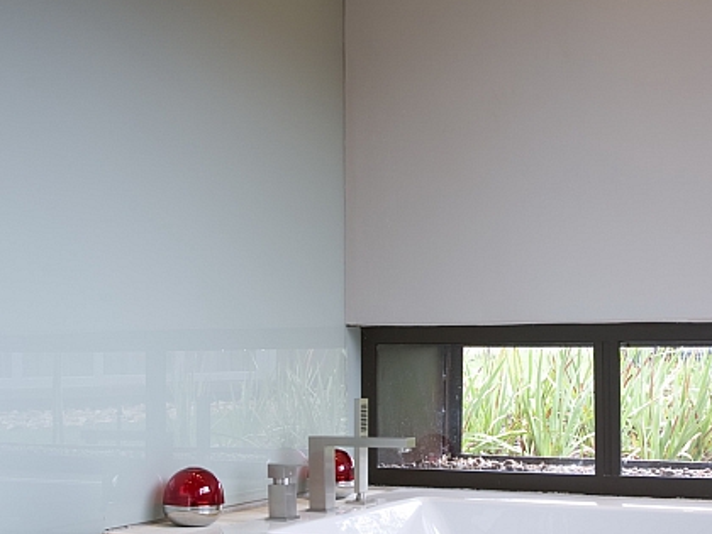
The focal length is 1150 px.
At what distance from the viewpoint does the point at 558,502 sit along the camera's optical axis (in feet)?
9.78

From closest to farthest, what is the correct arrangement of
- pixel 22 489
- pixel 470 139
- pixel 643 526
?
pixel 22 489 < pixel 643 526 < pixel 470 139

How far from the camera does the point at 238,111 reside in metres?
3.12

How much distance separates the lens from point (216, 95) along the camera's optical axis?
3.04m

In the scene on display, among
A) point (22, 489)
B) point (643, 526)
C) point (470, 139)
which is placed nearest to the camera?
point (22, 489)

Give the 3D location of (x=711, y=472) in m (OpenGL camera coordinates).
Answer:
(0.98, -0.56, -3.05)

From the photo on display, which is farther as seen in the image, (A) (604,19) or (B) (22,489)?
(A) (604,19)

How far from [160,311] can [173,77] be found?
576 mm

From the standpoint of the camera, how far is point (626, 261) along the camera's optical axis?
3.12 metres

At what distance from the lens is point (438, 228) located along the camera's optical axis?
3415 mm

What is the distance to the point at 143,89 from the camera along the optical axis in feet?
9.21

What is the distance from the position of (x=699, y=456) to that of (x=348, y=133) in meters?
1.44

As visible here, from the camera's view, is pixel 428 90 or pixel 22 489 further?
pixel 428 90

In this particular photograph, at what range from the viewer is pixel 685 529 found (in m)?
2.79

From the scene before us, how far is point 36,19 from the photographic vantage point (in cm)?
253

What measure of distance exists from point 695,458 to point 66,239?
1.75 metres

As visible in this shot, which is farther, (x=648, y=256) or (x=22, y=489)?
(x=648, y=256)

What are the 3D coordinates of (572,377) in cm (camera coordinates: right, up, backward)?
(63, -32, -327)

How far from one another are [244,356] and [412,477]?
2.32ft

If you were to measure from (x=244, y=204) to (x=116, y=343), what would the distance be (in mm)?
628

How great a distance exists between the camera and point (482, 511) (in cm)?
306

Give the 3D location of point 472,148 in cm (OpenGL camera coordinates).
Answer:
(34, 35, -338)

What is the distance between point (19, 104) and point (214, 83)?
2.22 ft
